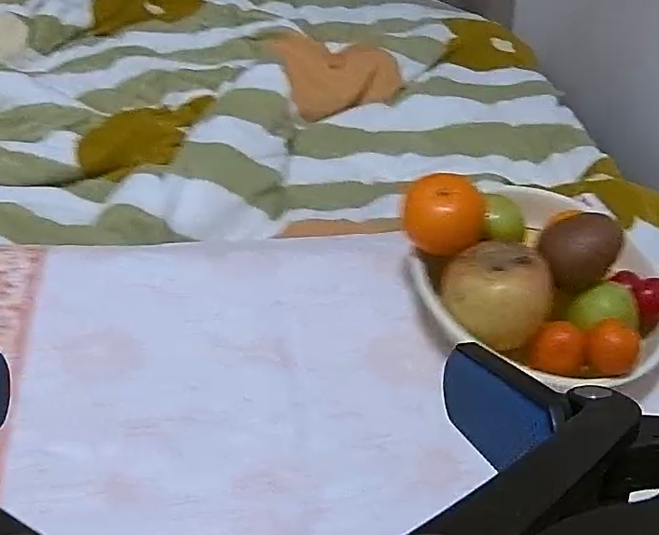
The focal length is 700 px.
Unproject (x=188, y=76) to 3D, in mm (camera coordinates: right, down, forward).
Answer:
(-210, -287, 1012)

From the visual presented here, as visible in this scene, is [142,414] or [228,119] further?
[228,119]

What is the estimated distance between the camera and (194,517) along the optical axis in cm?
34.6

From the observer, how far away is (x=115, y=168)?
2.771 feet

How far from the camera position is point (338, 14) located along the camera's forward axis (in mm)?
1277

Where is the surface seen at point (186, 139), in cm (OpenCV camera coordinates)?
(-17.4, -15.7, 83.6)

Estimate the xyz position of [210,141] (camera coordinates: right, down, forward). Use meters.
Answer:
(-0.146, -0.155, 0.839)

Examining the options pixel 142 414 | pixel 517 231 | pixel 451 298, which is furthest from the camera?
pixel 517 231

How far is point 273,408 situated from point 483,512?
339 millimetres

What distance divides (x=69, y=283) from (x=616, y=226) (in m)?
0.373

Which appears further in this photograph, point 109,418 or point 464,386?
point 109,418

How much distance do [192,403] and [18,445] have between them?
0.105 m

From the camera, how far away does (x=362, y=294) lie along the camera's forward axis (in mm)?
487

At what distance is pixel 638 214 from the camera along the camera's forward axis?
736mm

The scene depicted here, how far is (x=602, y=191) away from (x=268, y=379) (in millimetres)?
524

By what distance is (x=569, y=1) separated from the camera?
127.4 cm

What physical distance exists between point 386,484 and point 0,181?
64.7cm

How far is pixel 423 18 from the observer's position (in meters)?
1.284

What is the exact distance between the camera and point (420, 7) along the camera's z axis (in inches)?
53.19

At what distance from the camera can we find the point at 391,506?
368 millimetres

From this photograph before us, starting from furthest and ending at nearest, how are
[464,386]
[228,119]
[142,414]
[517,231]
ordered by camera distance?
[228,119] > [517,231] > [142,414] > [464,386]

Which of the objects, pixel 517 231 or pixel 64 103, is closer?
pixel 517 231

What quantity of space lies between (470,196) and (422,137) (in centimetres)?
55.6
